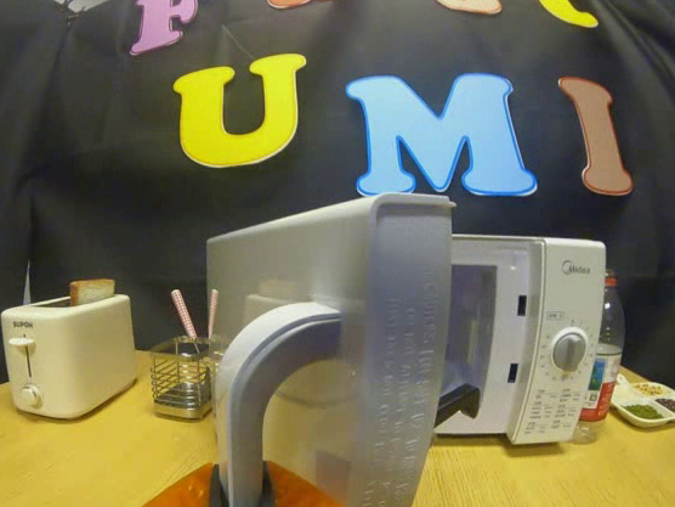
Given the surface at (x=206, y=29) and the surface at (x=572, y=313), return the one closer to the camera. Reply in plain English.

Of the surface at (x=206, y=29) and the surface at (x=572, y=313), the one in front from the camera's view is the surface at (x=572, y=313).

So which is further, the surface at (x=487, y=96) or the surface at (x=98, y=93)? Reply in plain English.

Between the surface at (x=98, y=93) and the surface at (x=487, y=96), the one that lies farther from the camera is the surface at (x=98, y=93).

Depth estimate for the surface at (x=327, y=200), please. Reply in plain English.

The camera sees the surface at (x=327, y=200) at a depth of 74.9 cm.

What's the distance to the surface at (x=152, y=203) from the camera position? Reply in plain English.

The surface at (x=152, y=203) sits 79.1 cm from the camera.

